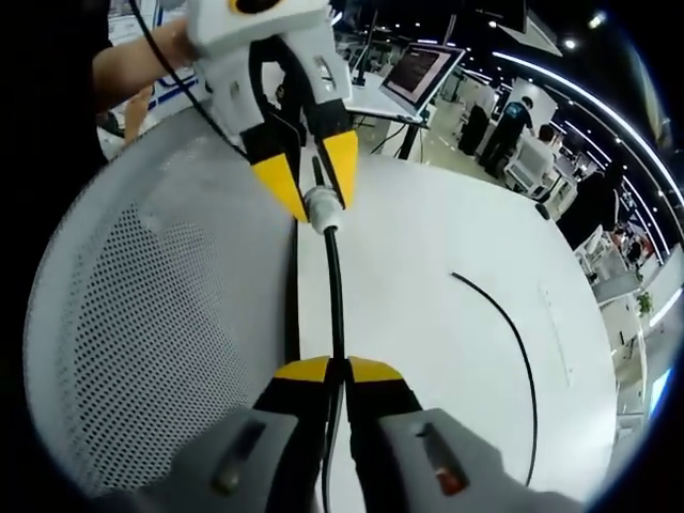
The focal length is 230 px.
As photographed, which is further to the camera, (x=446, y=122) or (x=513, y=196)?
(x=446, y=122)

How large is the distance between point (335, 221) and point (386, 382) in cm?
9.0

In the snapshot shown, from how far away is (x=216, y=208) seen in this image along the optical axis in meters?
0.198

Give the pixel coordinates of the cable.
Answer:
(332, 289)

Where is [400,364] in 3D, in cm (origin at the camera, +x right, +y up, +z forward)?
(7.4, -13.6, 26.1)

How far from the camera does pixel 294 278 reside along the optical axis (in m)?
0.333

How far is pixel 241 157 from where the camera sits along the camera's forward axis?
0.250 m

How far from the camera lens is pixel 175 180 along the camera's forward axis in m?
0.145

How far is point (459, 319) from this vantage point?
31.8 cm

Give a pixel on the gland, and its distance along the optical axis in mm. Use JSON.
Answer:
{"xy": [324, 211], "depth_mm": 131}

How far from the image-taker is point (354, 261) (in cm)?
34.9

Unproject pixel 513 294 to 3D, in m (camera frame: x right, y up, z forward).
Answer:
(0.366, -0.075, 0.377)

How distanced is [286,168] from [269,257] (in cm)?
19.1

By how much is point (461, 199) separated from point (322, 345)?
0.540 metres

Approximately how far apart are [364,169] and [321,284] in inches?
13.94

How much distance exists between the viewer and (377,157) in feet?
1.946

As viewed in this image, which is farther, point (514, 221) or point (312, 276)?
point (514, 221)

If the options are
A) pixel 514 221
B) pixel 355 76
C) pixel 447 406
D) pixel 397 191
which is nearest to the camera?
pixel 447 406

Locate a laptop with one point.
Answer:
(415,70)

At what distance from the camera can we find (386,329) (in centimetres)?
28.9
